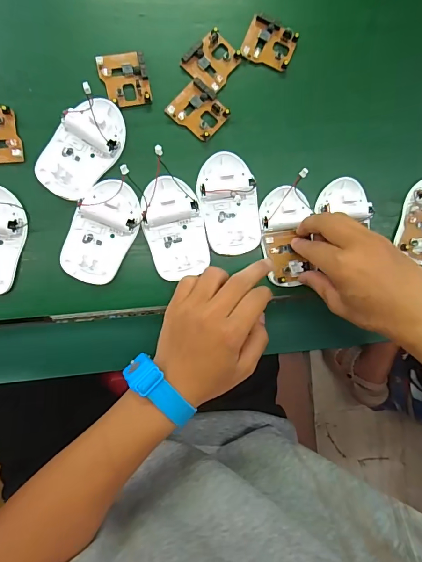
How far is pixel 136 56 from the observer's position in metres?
0.352

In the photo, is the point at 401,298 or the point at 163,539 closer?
the point at 401,298

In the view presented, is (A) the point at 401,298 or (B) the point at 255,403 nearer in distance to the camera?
(A) the point at 401,298

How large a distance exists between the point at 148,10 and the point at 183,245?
0.230 metres

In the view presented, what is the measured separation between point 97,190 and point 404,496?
1.444 meters

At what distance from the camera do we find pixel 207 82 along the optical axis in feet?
1.177

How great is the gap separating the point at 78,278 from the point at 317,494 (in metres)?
0.308

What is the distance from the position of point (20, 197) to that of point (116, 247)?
0.098 meters

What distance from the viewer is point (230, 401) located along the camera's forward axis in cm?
51.3

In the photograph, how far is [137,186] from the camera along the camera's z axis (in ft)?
1.145

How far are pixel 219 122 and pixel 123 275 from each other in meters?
0.178

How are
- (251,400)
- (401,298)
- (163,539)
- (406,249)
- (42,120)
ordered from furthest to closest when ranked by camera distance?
1. (251,400)
2. (406,249)
3. (42,120)
4. (163,539)
5. (401,298)

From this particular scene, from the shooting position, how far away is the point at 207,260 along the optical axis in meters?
0.358

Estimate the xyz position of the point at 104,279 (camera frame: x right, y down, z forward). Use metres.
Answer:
(-0.101, -0.001, 0.348)

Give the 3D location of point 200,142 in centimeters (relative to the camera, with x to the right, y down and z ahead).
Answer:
(-1.0, -13.7, 36.2)

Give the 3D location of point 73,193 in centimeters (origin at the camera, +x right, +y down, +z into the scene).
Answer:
(-12.9, -8.2, 34.4)

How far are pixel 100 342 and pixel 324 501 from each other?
0.887 feet

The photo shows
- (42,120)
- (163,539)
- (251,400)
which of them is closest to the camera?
(163,539)

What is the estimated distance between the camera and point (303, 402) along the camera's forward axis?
3.837ft

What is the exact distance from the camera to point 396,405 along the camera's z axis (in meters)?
1.077

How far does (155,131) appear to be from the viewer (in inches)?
14.14

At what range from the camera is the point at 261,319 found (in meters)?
0.341

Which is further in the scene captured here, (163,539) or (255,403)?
(255,403)
